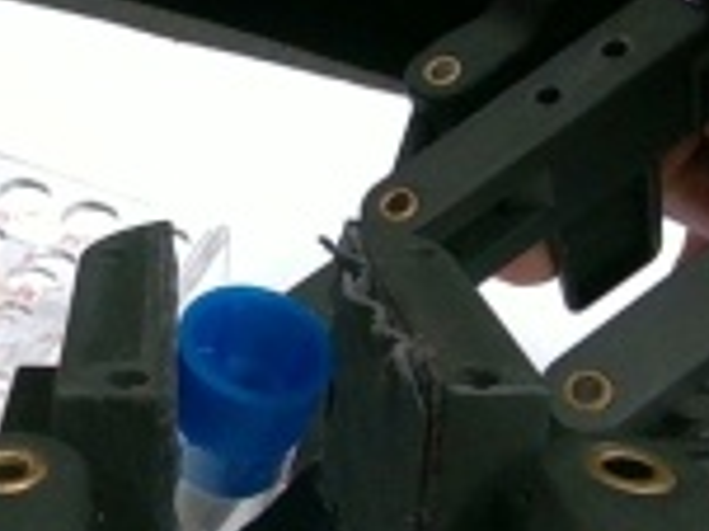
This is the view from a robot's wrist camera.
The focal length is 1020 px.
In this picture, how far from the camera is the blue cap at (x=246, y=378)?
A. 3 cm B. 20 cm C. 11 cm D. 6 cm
C
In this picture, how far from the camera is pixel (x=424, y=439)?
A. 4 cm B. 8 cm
B
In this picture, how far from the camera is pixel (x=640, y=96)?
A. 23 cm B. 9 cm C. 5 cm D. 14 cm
D
